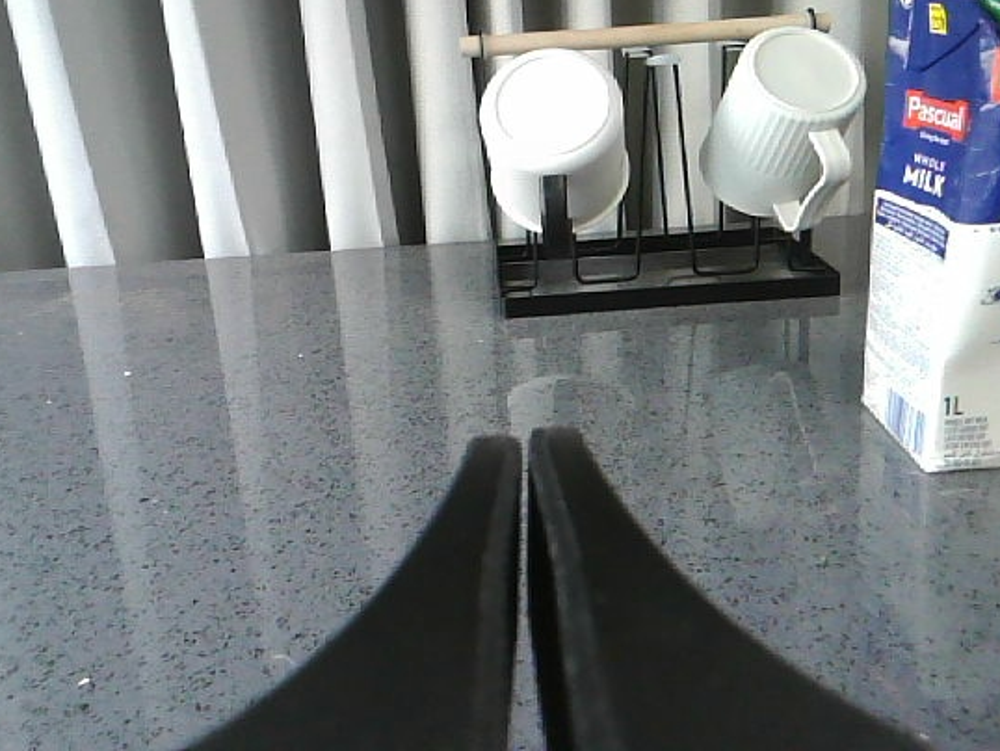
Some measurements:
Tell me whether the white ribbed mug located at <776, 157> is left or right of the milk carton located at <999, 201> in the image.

left

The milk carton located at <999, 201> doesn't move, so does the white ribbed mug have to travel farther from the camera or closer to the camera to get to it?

closer

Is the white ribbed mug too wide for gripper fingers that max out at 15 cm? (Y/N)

N

